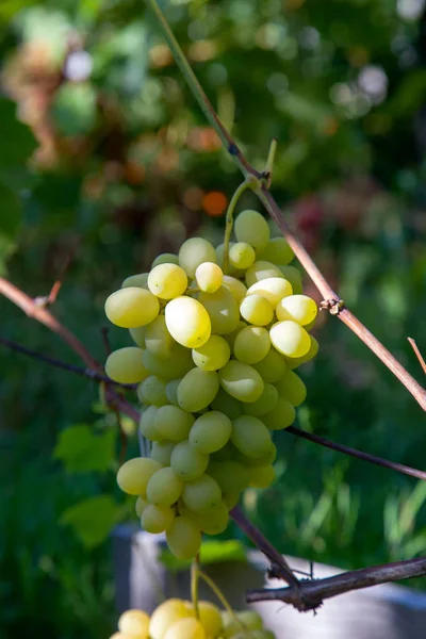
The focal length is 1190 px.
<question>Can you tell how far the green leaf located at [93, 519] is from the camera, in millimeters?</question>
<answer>954 millimeters</answer>
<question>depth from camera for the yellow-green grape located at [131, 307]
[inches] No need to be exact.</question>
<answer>22 inches</answer>
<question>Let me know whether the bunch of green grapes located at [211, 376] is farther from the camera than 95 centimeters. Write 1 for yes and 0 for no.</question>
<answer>0</answer>
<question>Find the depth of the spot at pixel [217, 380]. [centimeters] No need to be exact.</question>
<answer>57 centimeters</answer>
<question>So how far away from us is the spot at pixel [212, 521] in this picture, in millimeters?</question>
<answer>589 millimeters</answer>
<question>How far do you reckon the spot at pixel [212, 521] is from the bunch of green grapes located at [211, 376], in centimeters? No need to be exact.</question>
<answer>8 centimeters</answer>
